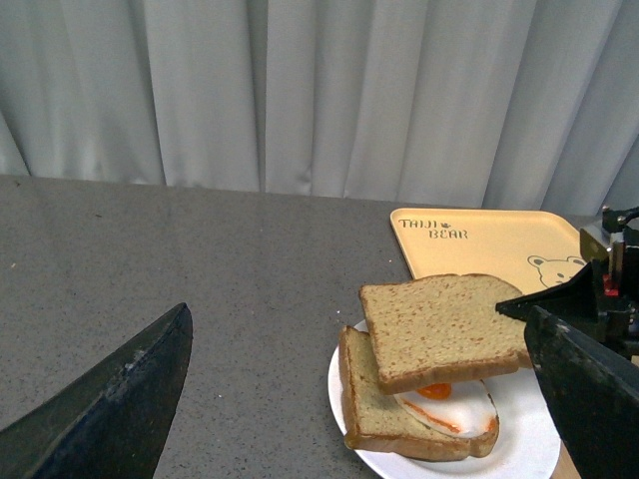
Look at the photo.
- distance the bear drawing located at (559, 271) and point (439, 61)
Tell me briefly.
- ~36.1 cm
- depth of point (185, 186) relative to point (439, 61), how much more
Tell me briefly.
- Roughly 14.4 cm.
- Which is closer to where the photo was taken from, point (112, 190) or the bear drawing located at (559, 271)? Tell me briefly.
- It's the bear drawing located at (559, 271).
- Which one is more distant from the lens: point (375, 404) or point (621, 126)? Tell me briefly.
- Point (621, 126) is further away.
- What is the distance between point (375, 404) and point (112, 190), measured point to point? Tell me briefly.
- About 62.6 cm, straight-line.
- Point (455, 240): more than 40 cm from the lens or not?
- yes
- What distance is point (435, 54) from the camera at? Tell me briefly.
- Roughly 59.4 cm from the viewpoint.
